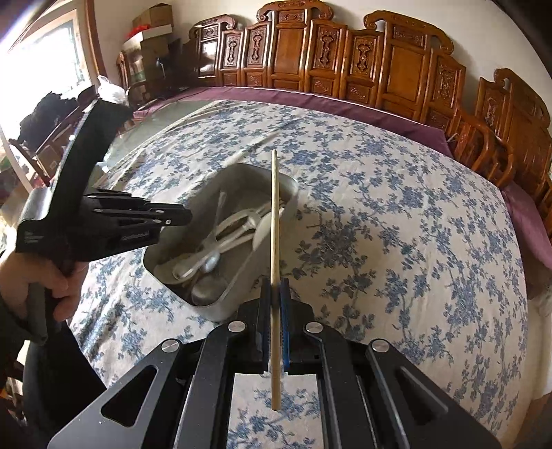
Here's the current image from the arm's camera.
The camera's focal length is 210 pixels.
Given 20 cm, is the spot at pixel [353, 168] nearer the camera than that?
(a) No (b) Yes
(a) No
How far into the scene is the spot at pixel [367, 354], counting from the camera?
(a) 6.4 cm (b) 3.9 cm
(a) 6.4 cm
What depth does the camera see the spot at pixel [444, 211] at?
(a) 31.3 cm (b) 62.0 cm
(a) 31.3 cm
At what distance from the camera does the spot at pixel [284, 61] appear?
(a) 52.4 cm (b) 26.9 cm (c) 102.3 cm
(c) 102.3 cm
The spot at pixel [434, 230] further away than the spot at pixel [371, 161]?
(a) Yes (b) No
(b) No
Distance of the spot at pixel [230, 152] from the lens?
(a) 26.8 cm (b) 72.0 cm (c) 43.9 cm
(c) 43.9 cm
